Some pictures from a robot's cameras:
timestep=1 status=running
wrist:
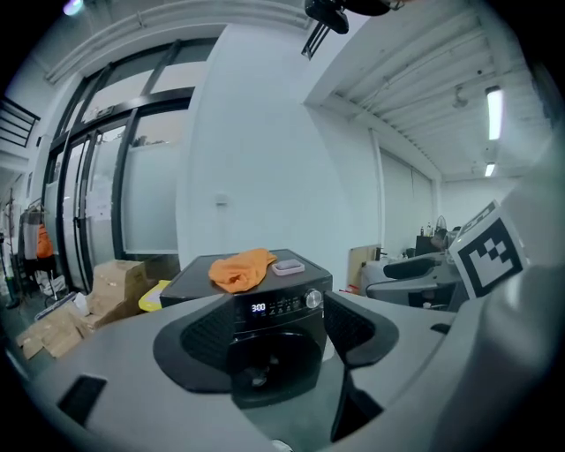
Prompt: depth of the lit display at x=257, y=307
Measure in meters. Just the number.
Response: 0.37

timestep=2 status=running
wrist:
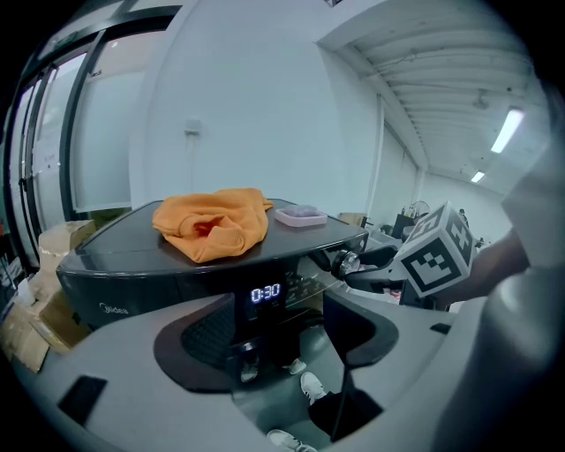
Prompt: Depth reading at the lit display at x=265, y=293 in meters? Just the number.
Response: 0.16

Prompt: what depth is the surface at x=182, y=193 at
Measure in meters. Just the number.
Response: 0.68

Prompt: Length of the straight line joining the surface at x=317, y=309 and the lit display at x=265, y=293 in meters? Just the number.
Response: 0.15

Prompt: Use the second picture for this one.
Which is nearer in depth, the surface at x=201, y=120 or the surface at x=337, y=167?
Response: surface at x=201, y=120

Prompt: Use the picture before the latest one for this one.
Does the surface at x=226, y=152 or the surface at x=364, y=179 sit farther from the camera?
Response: surface at x=364, y=179

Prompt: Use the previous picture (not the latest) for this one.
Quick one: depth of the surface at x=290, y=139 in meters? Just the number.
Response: 1.18

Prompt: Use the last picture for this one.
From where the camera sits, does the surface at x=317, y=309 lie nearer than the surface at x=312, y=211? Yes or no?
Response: yes

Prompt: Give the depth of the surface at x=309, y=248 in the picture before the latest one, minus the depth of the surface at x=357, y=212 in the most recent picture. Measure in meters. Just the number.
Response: -0.28

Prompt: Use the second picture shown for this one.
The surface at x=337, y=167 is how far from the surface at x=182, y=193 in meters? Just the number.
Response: 1.29

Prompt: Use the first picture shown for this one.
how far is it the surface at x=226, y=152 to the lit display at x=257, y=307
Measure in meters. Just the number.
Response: 1.18

